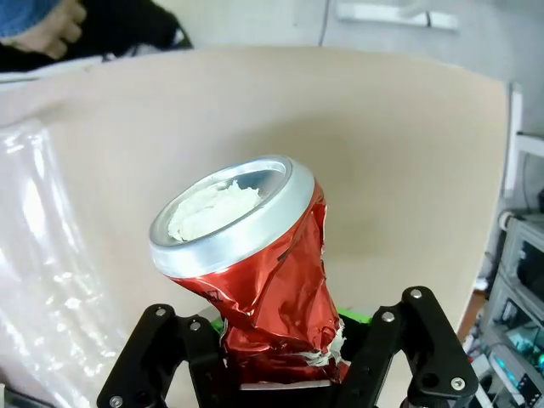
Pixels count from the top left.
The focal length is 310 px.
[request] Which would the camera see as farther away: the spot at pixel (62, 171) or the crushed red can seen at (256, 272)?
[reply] The spot at pixel (62, 171)
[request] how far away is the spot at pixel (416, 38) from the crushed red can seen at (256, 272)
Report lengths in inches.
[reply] Around 46.2 in
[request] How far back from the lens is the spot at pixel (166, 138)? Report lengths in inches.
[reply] Around 6.3 in
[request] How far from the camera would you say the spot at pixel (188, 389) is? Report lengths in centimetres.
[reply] Around 23.3 cm
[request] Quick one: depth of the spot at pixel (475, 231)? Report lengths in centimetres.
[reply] Around 18.7 cm
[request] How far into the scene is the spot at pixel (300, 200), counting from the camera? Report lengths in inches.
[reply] Around 3.7 in
